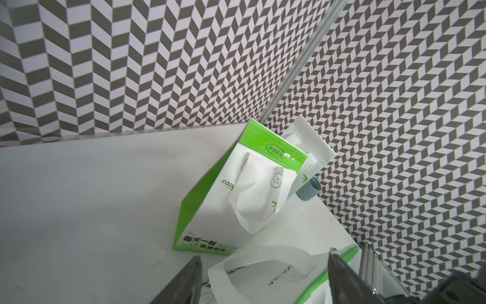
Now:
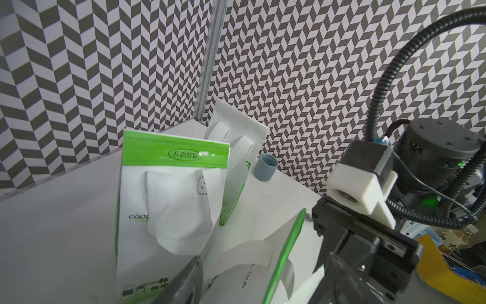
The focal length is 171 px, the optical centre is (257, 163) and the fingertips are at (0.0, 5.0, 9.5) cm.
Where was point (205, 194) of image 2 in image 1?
[275, 188]
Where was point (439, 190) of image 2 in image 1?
out of view
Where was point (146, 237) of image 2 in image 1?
[223, 202]
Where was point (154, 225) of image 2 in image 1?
[237, 195]
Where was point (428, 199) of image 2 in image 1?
out of view
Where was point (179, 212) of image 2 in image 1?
[254, 194]
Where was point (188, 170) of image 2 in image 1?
[273, 164]
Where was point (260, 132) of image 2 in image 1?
[326, 154]
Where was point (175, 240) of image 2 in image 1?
[240, 214]
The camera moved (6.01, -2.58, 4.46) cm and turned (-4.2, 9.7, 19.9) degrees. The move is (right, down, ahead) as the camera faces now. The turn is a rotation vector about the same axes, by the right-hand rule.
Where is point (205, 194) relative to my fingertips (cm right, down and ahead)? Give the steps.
Match in image 1: (275, 188)
Lens distortion: small
Without the rotation = (275, 188) rotated by (4.2, -9.7, -19.9) degrees = (252, 173)
Shift in x = 252 - 205 = 47 px
Pixels from centre = 252 - 257 = -5 px
Depth = (focal length * move right - pixels from centre * move ahead) / shift = (171 * 6.01 - (-5) * 4.46) / 47 = (1027.71 - (-22.3)) / 47 = 1050.01 / 47 = 22.3 cm
Right of the camera ~ -6.9 cm
Down from the camera ~ 3.8 cm
Offset = (right, down, depth) - fingertips = (-6.9, 3.8, 22.3) - (0.0, 5.0, 9.5) = (-6.9, -1.2, 12.8) cm
Between the fingers? no
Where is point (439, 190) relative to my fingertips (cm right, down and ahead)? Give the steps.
Match in image 1: out of view, so can't triangulate
Depth ~ 19.2 cm
Right of the camera ~ 20.5 cm
Down from the camera ~ 2.7 cm
Offset = (right, down, depth) - fingertips = (20.5, 2.7, 19.2) - (0.0, 5.0, 9.5) = (20.5, -2.3, 9.7) cm
Between the fingers? no
